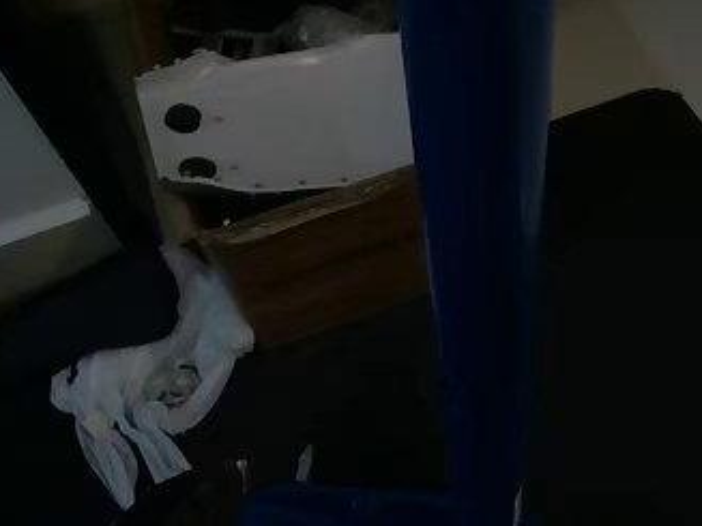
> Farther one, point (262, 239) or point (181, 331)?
Point (181, 331).
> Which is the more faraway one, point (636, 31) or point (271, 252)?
Point (636, 31).
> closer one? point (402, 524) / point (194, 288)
Point (402, 524).
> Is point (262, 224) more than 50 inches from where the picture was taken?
No.
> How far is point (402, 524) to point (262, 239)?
9.2 inches.
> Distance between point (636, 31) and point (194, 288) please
21.1 inches.
